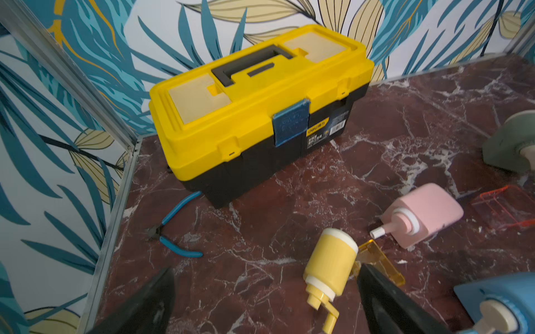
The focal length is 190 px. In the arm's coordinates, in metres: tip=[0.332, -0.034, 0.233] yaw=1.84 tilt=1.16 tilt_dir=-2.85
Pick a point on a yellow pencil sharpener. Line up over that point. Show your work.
Yellow pencil sharpener: at (335, 258)
Spot straight below the gripper: (277, 308)
Error right in the picture ≈ 0.073 m
Error up in the picture ≈ 0.039 m
Picture right, in the arm's axes = (cos(yaw), sin(yaw)) = (cos(1.84), sin(1.84)) = (-0.266, 0.964)
Picture up, in the arm's axes = (-sin(yaw), cos(yaw)) = (-0.964, -0.266)
Move = error right × picture right + error up × picture up = 0.073 × (-0.266, 0.964) + 0.039 × (-0.964, -0.266) = (-0.057, 0.060) m
Goal = tip + move = (0.332, -0.034) + (-0.057, 0.060) = (0.275, 0.026) m
Length of the move = √((-0.057)² + 0.060²) = 0.083 m
Lined up before the move (within 0.02 m)? 0.083 ≥ 0.02, so no
